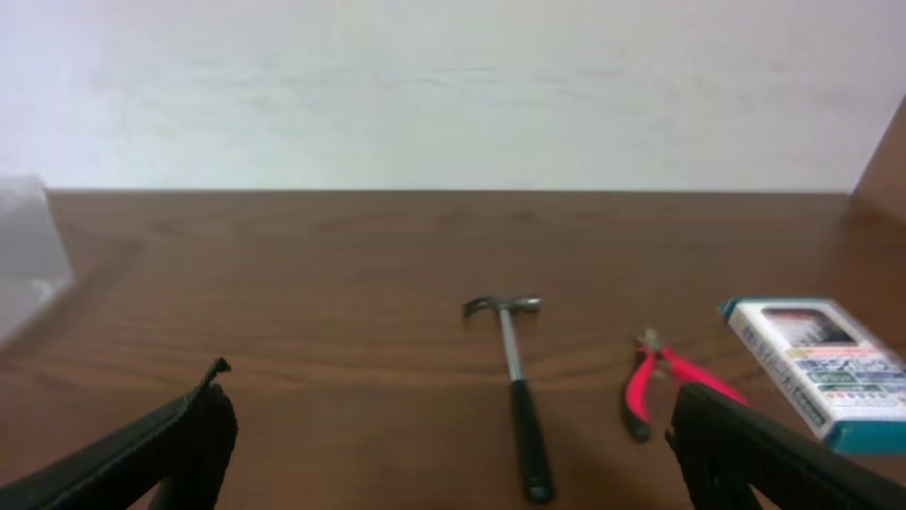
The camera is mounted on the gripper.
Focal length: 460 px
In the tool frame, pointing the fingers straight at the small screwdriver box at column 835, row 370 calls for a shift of 10.2 inches right and 5.0 inches down.
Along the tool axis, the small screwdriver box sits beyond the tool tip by 6.9 inches.
